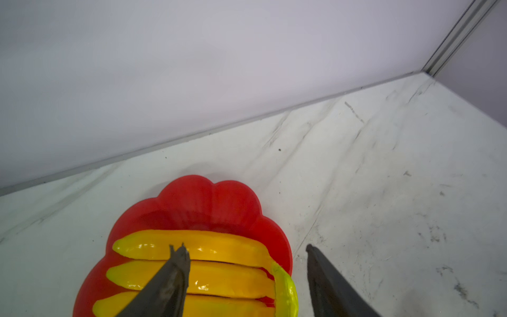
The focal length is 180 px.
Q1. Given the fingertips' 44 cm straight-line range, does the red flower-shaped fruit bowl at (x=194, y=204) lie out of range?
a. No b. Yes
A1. a

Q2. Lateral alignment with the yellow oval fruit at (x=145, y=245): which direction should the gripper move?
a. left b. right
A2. a

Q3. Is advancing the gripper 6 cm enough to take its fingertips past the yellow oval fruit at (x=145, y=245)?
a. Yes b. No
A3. b

